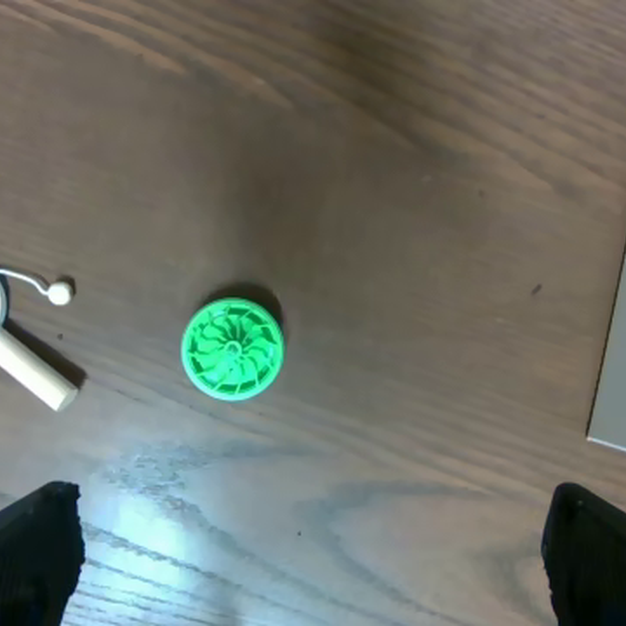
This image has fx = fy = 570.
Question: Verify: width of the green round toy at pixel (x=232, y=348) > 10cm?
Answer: No

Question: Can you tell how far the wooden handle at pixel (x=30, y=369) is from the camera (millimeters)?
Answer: 284mm

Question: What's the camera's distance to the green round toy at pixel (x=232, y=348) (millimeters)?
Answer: 287mm

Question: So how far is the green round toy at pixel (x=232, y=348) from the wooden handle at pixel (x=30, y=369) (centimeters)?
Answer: 10.2cm

